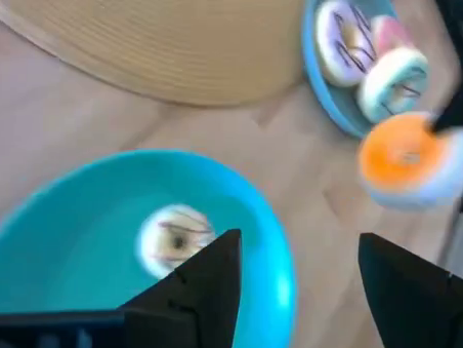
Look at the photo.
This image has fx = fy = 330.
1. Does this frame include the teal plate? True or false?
True
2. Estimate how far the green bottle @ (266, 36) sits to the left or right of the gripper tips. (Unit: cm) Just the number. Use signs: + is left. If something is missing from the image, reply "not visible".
not visible
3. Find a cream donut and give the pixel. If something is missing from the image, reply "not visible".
(175, 238)
